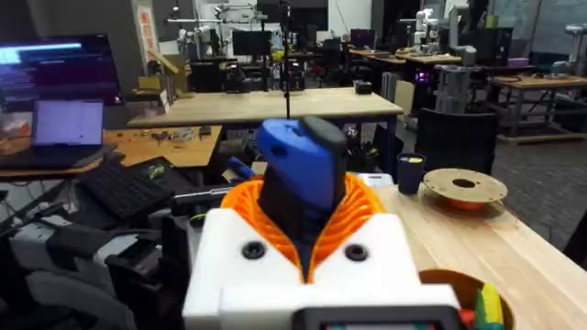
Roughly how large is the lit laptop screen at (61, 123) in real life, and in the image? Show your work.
Physical size: about 37.9 cm
Edge pixels: (33, 123), (102, 123)
Size in pixels = 102 - 33 = 69 px
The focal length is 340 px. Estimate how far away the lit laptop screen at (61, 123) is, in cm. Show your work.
Distance = focal length * physical size / size in pixels = 340 * 37.9 / 69 = 186.8 cm
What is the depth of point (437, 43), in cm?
472.3
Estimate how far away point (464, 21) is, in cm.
461.1
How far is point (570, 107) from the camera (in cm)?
418.8
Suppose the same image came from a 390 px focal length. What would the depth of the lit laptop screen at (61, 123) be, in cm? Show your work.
Distance = focal length * physical size / size in pixels = 390 * 37.9 / 69 = 214.2 cm
